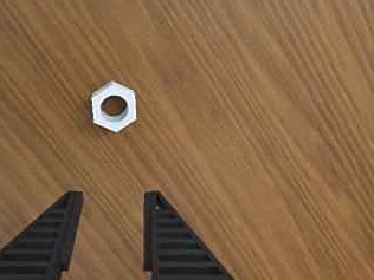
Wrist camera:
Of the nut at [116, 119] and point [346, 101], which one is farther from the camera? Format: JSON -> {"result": "point [346, 101]"}
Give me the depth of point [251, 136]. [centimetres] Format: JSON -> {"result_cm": 19.7}
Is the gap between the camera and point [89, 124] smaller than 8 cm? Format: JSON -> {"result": false}
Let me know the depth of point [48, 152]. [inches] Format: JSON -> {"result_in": 6.9}
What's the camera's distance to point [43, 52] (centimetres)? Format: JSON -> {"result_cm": 16.0}
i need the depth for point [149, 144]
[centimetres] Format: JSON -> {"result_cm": 18.6}
